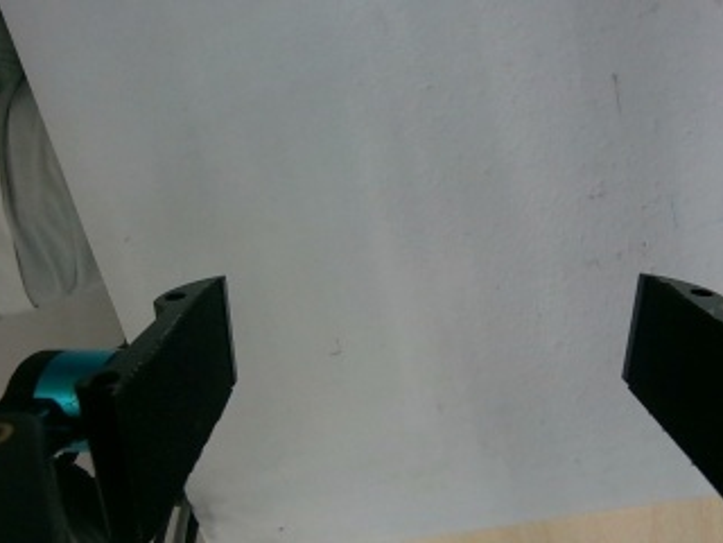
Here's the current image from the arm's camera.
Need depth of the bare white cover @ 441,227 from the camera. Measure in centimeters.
About 20.7 centimetres from the camera.
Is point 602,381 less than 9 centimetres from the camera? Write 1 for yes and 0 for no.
0
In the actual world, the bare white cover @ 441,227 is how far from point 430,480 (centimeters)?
~12.1 centimetres
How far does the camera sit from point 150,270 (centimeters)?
Depth: 23.2 centimetres.
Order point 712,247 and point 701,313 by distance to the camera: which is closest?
point 701,313
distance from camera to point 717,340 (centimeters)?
I'd estimate 7.6 centimetres.
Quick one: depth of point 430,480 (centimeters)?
Roughly 23.3 centimetres from the viewpoint.
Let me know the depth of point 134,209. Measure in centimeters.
Roughly 22.7 centimetres.
